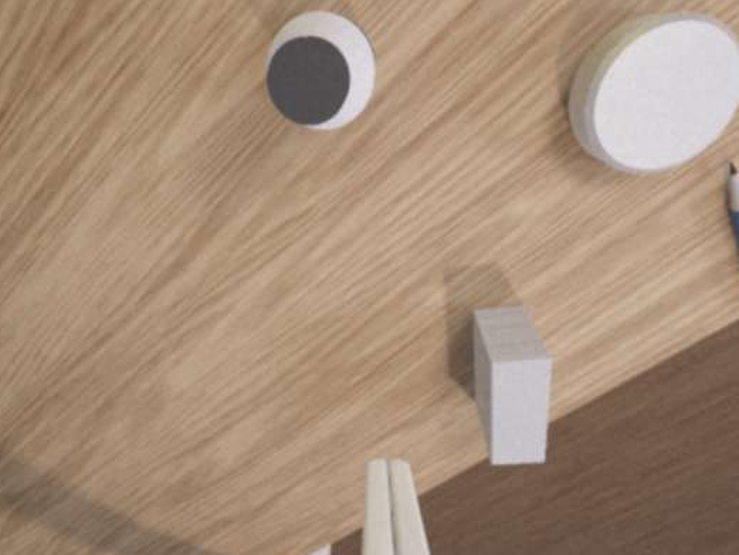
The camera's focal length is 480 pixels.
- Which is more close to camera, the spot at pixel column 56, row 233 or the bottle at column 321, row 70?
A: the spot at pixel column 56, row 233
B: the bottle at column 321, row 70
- B
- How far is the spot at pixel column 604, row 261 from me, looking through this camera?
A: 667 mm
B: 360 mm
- B
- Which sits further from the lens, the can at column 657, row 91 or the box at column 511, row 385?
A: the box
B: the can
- A
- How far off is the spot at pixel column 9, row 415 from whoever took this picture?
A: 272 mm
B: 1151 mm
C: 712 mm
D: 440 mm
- D
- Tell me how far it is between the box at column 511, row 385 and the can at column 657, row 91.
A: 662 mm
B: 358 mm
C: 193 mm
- C
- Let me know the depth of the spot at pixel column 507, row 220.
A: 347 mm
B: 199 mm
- A
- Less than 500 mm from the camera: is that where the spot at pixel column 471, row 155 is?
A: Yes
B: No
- A
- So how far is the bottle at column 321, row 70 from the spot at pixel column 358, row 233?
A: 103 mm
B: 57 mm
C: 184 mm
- C
